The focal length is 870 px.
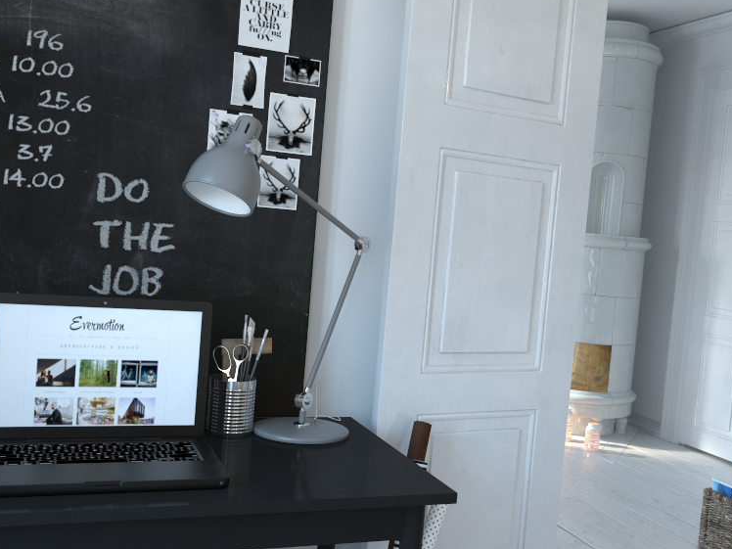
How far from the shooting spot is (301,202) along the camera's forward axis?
2279 millimetres

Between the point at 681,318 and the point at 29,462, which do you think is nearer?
the point at 29,462

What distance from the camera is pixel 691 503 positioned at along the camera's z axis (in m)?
4.33

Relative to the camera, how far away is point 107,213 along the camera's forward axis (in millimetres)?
2120

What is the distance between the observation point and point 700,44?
18.9 ft

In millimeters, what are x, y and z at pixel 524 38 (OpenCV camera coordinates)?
(438, -653, 2390)

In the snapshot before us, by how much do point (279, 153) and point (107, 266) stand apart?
0.51 m

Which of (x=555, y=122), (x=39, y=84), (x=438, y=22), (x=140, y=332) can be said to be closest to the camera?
(x=140, y=332)

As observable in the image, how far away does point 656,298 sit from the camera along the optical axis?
6022 millimetres

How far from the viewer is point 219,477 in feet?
5.29

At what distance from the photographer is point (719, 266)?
5.38 meters

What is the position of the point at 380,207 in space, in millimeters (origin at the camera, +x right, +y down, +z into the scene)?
(40, -185, 2415)

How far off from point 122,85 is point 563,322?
1378 mm

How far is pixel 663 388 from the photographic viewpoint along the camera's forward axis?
5.89 metres

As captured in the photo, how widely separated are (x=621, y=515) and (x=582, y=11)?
2.54m

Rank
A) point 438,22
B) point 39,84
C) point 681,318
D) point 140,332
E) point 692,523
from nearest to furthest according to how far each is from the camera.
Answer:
point 140,332
point 39,84
point 438,22
point 692,523
point 681,318

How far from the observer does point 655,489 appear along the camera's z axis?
4.53 metres

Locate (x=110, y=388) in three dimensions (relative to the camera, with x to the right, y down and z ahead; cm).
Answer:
(-53, 24, 184)

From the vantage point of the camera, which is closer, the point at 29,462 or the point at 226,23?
the point at 29,462

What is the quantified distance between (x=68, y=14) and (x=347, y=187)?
2.63ft

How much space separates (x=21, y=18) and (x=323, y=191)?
0.83 m

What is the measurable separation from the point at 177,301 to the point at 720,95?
15.2ft

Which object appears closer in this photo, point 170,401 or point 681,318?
point 170,401
